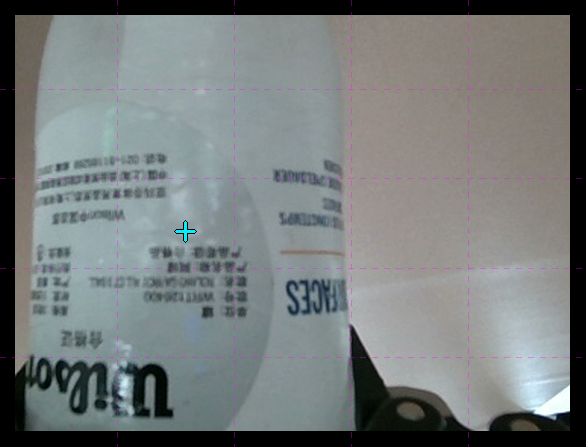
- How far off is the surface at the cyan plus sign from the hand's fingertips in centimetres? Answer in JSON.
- {"estimate_cm": 7.8}
